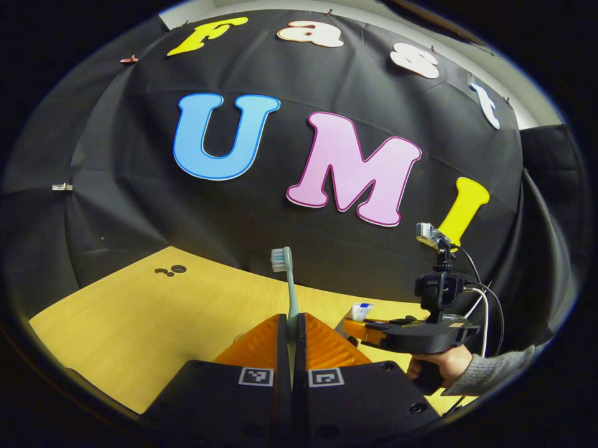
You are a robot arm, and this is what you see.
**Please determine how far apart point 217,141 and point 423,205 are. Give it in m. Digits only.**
0.685

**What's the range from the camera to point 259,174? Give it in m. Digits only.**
0.551

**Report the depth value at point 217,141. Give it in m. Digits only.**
0.508

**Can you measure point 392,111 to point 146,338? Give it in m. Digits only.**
0.937

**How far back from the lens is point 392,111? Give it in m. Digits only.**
0.470

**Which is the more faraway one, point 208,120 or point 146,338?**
point 208,120

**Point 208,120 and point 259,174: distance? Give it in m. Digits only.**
0.257

